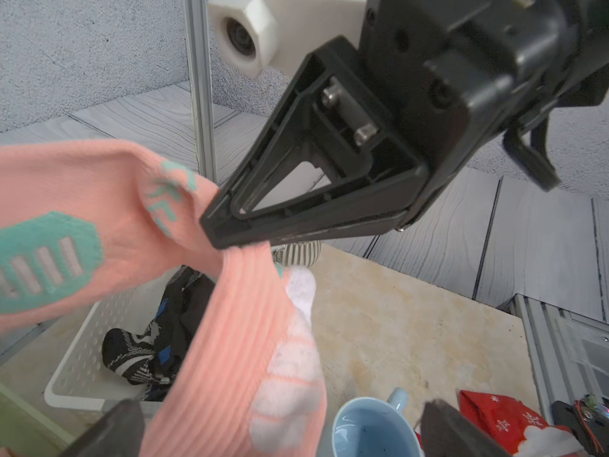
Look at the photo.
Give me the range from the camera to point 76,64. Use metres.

0.389 metres

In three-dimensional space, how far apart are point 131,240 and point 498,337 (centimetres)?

60.6 centimetres

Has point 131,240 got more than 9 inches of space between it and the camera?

No

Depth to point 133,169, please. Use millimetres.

100 millimetres

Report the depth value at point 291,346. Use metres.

0.125 metres

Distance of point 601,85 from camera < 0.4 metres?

Yes

